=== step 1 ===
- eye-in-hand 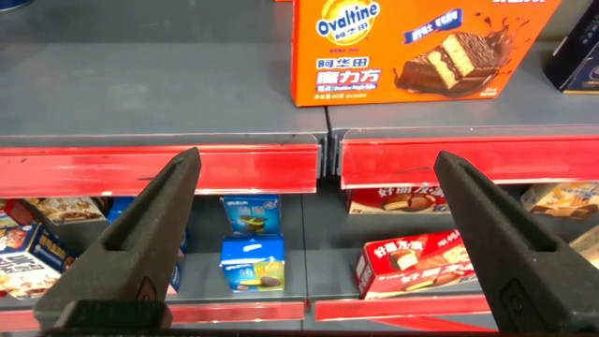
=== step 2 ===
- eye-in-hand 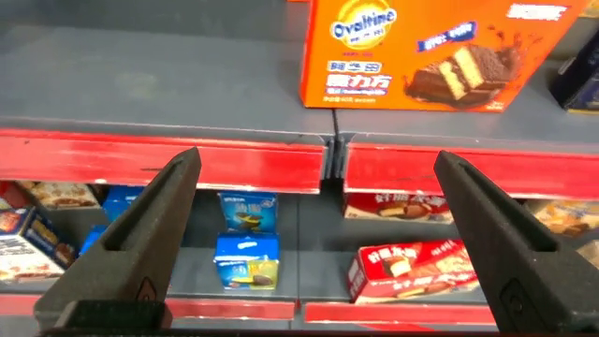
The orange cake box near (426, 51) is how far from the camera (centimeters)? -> The depth of the orange cake box near (426, 51) is 21.5 cm.
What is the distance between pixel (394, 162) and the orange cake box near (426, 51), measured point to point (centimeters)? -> Going straight from pixel (394, 162) to the orange cake box near (426, 51) covers 8.3 cm.
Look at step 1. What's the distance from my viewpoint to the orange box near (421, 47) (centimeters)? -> The orange box near (421, 47) appears at a camera distance of 21.7 cm.
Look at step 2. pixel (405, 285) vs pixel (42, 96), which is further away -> Out of pixel (405, 285) and pixel (42, 96), the one further from the camera is pixel (405, 285).
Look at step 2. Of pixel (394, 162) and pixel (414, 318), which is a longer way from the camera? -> Of pixel (394, 162) and pixel (414, 318), the more distant from the viewpoint is pixel (414, 318).
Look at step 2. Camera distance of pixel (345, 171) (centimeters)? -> The distance between the lens and pixel (345, 171) is 24.2 cm.
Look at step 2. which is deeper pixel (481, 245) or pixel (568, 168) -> Of pixel (481, 245) and pixel (568, 168), the camera is farther from pixel (568, 168).
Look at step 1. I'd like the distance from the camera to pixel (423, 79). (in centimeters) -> From where the picture was taken, pixel (423, 79) is about 23.7 cm away.
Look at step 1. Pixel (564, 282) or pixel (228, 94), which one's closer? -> Pixel (228, 94) and pixel (564, 282) differ in depth, and the closer of them is pixel (564, 282).
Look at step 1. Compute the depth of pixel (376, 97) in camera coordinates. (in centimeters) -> Pixel (376, 97) sits 24.7 cm from the camera.
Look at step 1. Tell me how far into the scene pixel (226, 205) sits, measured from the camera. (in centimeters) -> Seen from the camera, pixel (226, 205) lies at a depth of 53.3 cm.
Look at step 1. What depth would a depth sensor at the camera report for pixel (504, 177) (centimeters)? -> From the lens, pixel (504, 177) is about 24.9 cm away.
